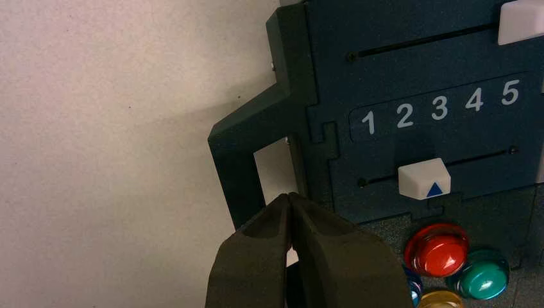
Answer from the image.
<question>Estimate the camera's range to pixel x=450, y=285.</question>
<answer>approx. 0.154m</answer>
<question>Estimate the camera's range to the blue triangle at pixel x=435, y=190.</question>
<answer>approx. 0.113m</answer>
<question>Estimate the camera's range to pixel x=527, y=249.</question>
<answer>approx. 0.151m</answer>
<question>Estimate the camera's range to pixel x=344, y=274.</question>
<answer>approx. 0.070m</answer>
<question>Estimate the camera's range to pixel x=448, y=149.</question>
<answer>approx. 0.122m</answer>
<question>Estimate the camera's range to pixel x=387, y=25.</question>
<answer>approx. 0.100m</answer>
